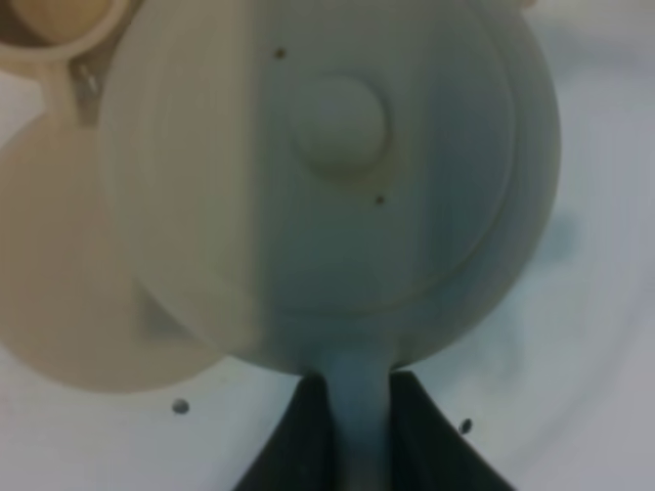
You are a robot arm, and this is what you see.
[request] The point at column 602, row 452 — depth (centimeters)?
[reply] 38.1 centimeters or so.
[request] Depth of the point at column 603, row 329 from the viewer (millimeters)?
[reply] Its depth is about 356 millimeters.
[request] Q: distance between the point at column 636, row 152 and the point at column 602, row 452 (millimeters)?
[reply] approx 182 millimeters
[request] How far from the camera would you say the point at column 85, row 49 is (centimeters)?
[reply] It's 17.1 centimeters away.
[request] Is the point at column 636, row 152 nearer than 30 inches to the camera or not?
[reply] yes
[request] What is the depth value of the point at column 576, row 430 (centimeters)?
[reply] 36.7 centimeters or so.
